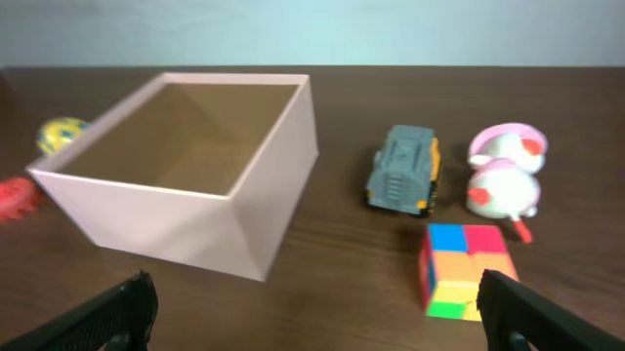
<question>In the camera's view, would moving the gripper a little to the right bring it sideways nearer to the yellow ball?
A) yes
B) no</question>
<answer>B)</answer>
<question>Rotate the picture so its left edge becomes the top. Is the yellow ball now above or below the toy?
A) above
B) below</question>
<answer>A)</answer>
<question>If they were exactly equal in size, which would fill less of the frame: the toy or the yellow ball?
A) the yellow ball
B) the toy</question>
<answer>A)</answer>
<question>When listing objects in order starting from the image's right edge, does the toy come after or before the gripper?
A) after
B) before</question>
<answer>B)</answer>
